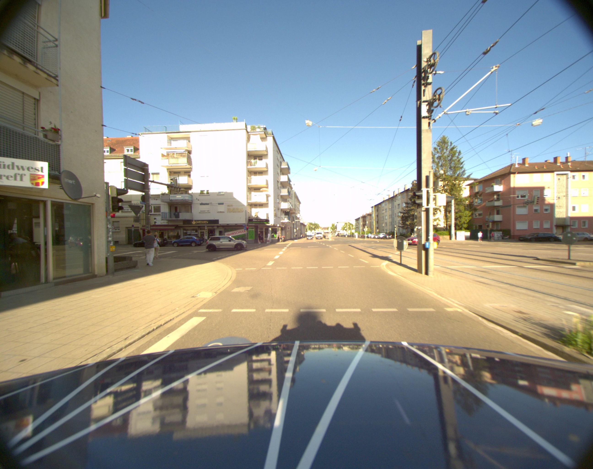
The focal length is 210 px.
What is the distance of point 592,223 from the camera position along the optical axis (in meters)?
37.0

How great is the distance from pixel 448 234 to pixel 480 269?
36.7 m

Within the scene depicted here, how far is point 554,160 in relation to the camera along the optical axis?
39.6m

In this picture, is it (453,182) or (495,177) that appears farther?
(495,177)

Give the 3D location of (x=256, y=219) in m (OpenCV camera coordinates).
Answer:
(-6.69, -2.89, 33.73)

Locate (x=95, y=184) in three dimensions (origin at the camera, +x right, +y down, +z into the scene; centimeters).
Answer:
(-718, -184, 740)

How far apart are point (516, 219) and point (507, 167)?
11638mm

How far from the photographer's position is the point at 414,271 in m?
8.56

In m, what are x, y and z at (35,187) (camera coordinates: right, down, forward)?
(-5.98, -1.12, 4.76)

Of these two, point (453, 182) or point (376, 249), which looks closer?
point (376, 249)

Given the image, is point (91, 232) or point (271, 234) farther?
point (271, 234)

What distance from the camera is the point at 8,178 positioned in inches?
180

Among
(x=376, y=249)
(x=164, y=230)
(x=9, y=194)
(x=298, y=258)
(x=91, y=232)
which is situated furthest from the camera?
(x=164, y=230)

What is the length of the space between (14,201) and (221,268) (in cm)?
671

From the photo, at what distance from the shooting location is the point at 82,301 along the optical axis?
17.5 ft

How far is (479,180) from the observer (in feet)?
146

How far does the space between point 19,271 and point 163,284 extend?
21.6ft

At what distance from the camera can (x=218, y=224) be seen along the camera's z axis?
33275mm

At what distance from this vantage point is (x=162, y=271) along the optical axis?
31.4ft

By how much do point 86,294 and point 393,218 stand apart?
84022mm

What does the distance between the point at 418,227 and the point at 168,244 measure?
3703cm

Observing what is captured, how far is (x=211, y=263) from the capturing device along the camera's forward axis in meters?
12.6

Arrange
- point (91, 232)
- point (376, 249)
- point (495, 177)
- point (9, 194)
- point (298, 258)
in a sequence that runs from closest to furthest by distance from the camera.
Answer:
1. point (9, 194)
2. point (91, 232)
3. point (298, 258)
4. point (376, 249)
5. point (495, 177)
